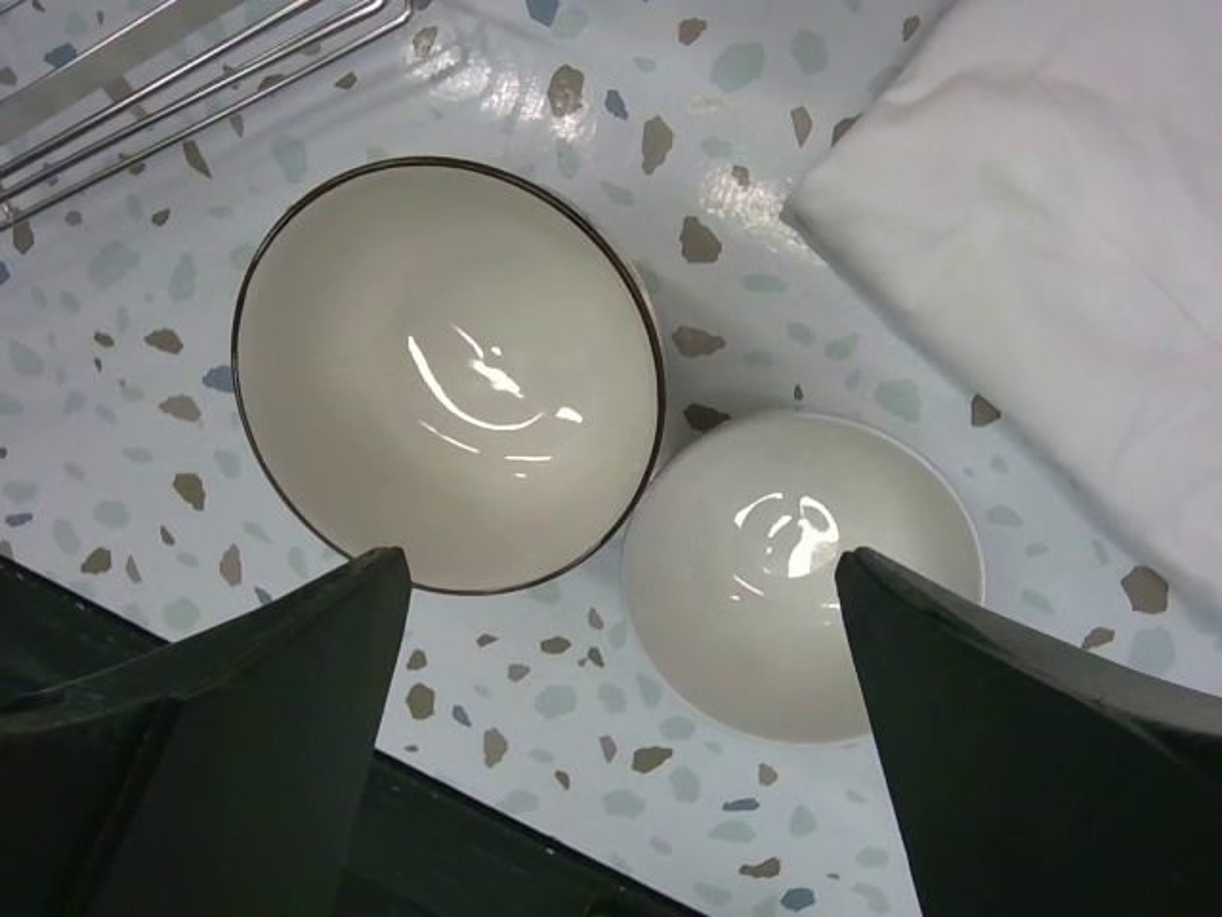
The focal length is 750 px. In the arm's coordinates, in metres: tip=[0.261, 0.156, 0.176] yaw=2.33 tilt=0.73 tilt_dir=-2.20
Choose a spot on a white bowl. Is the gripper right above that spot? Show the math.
White bowl: pixel (802, 574)
Going straight down, the gripper lands at: (672, 475)
Gap right in the picture ≈ 0.048 m
Gap up in the picture ≈ -0.050 m
Picture right, in the arm's axes = (cos(yaw), sin(yaw)) = (cos(2.33), sin(2.33)) = (-0.688, 0.725)
Picture up, in the arm's axes = (-sin(yaw), cos(yaw)) = (-0.725, -0.688)
Move = gap right × picture right + gap up × picture up = 0.048 × (-0.688, 0.725) + (-0.050) × (-0.725, -0.688) = (0.003, 0.069) m
New position = tip + move = (0.261, 0.156) + (0.003, 0.069) = (0.264, 0.225) m
Length of the move = √(0.003² + 0.069²) = 0.069 m
Lined up (within 0.02 m)? 0.069 ≥ 0.02, so no
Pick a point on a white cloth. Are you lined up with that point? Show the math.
White cloth: pixel (1070, 247)
Going straight down, the gripper lands at: (672, 475)
Gap right in the picture ≈ 0.130 m
Gap up in the picture ≈ 0.076 m
Picture right, in the arm's axes = (cos(yaw), sin(yaw)) = (cos(2.33), sin(2.33)) = (-0.688, 0.725)
Picture up, in the arm's axes = (-sin(yaw), cos(yaw)) = (-0.725, -0.688)
Move = gap right × picture right + gap up × picture up = 0.130 × (-0.688, 0.725) + 0.076 × (-0.725, -0.688) = (-0.145, 0.042) m
New position = tip + move = (0.261, 0.156) + (-0.145, 0.042) = (0.116, 0.198) m
Length of the move = √((-0.145)² + 0.042²) = 0.151 m
Lined up (within 0.02 m)? 0.151 ≥ 0.02, so no
